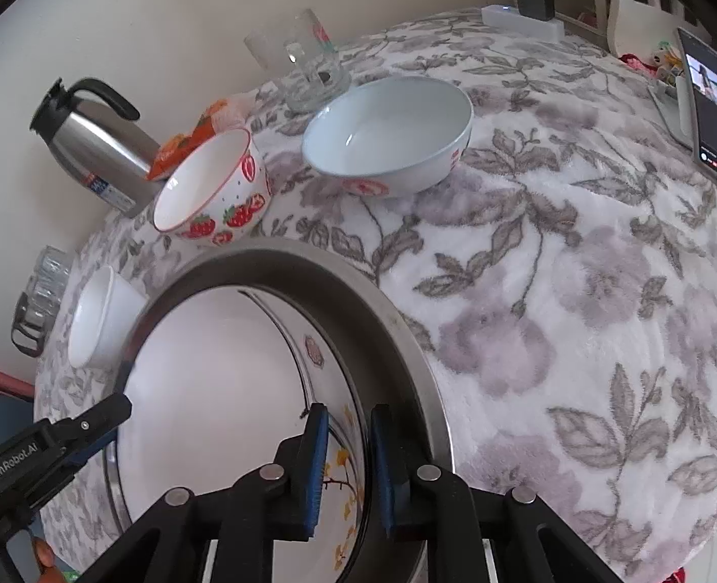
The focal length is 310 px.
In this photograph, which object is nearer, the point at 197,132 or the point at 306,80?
the point at 306,80

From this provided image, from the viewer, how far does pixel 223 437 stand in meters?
0.15

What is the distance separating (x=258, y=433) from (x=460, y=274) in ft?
0.46

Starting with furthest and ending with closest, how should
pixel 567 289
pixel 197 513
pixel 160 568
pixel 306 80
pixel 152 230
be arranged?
pixel 152 230
pixel 306 80
pixel 567 289
pixel 197 513
pixel 160 568

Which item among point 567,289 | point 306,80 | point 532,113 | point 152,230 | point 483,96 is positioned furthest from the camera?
point 152,230

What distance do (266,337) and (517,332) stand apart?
13.0 cm

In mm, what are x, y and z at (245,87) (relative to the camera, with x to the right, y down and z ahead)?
(-189, -365, 437)

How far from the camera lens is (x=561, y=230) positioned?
0.16m

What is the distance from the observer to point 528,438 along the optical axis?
125mm

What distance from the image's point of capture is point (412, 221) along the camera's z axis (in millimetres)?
201

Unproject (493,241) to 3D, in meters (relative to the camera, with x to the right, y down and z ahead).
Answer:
(0.081, -0.032, 0.174)

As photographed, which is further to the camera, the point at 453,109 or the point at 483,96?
the point at 483,96

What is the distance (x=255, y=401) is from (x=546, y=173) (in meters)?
0.23

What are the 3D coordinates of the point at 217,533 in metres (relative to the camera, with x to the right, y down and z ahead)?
(-0.036, 0.060, 0.055)

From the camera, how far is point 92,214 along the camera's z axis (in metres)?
0.50

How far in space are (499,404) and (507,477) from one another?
38mm

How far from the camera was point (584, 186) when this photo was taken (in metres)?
0.16

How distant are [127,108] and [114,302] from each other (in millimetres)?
280

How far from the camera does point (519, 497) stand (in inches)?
2.29

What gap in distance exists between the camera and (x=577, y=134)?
0.18 m

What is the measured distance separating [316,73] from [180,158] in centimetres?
22.3

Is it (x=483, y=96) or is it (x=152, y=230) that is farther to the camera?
(x=152, y=230)

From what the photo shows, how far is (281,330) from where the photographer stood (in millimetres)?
145
